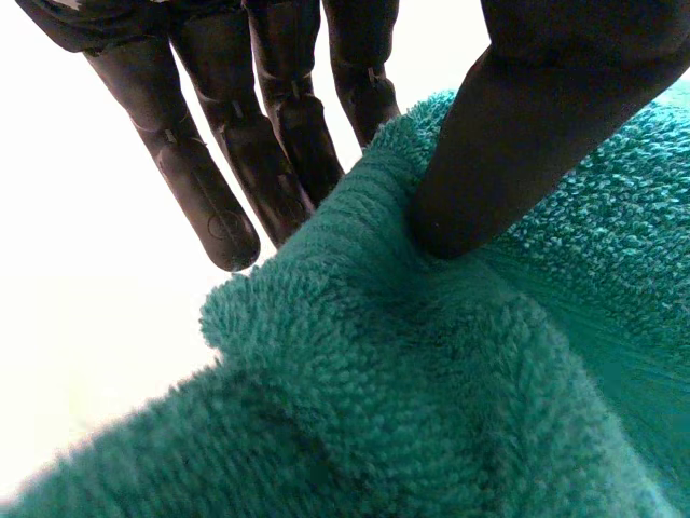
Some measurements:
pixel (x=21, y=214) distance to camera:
21 in
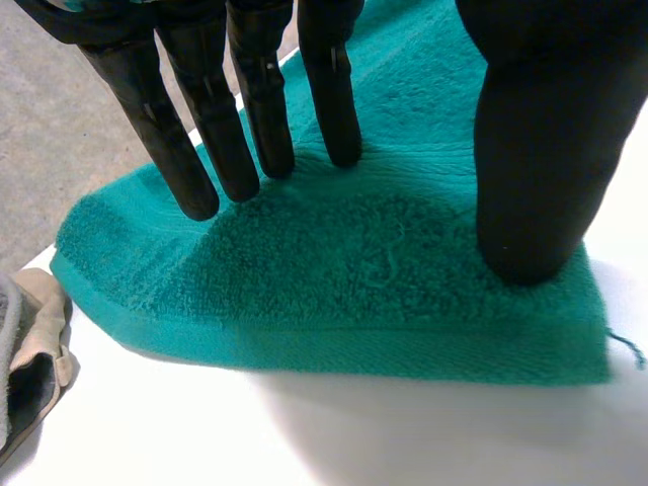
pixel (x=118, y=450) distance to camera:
6 in
